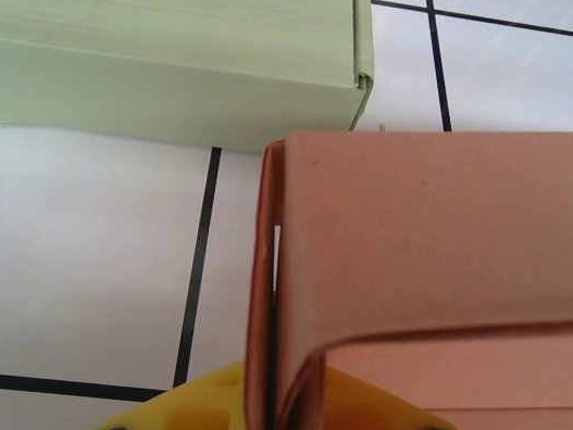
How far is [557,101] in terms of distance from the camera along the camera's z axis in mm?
215

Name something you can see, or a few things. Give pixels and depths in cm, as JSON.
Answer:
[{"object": "closed pale-green cardboard box", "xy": [141, 49], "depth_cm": 13.7}]

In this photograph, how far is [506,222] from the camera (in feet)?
0.236

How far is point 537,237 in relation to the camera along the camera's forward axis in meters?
0.070

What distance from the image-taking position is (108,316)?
0.137m

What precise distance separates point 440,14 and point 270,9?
12.3 centimetres

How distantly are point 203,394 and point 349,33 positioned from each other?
0.427 feet

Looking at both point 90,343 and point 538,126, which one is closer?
point 90,343

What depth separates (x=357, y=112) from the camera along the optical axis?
153mm

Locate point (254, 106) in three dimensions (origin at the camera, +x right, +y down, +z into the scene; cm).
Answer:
(-1.1, -3.8, 15.0)

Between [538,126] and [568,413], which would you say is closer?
[568,413]

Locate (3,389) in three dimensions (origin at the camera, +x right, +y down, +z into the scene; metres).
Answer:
(-0.084, 0.052, 0.123)

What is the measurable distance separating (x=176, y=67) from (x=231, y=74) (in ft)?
0.057

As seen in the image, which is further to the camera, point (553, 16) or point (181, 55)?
point (553, 16)

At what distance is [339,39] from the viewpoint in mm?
151

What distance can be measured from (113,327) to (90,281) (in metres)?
0.018

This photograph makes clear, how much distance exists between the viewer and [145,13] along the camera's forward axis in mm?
144

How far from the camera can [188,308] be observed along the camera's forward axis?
0.142 metres
